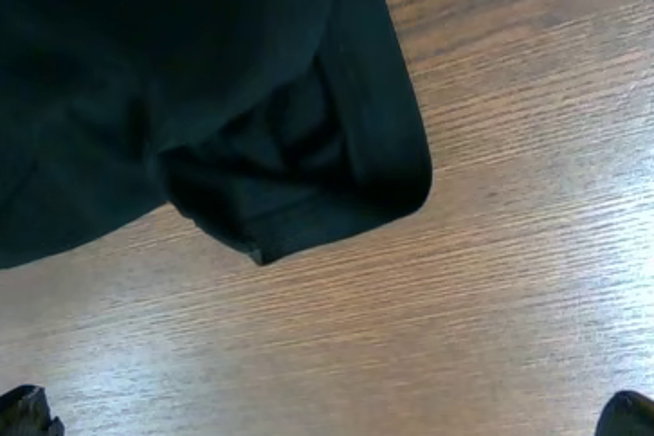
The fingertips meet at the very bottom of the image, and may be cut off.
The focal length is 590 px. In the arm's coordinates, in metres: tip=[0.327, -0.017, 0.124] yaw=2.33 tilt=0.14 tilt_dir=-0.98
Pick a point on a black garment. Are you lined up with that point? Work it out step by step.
Black garment: pixel (60, 54)
Where the gripper would land: (373, 166)
Gap right in the image ≈ -0.114 m
Gap up in the image ≈ 0.037 m
Image right, in the arm's axes = (cos(yaw), sin(yaw)) = (cos(2.33), sin(2.33)) = (-0.688, 0.725)
Image up, in the arm's axes = (-sin(yaw), cos(yaw)) = (-0.725, -0.688)
Move = gap right · image right + gap up · image up = -0.114 · (-0.688, 0.725) + 0.037 · (-0.725, -0.688) = (0.052, -0.108) m
New position = tip + move = (0.327, -0.017) + (0.052, -0.108) = (0.379, -0.125) m
Distance to move = √(0.052² + (-0.108)²) = 0.120 m
Lined up (within 0.02 m)? 0.120 ≥ 0.02, so no
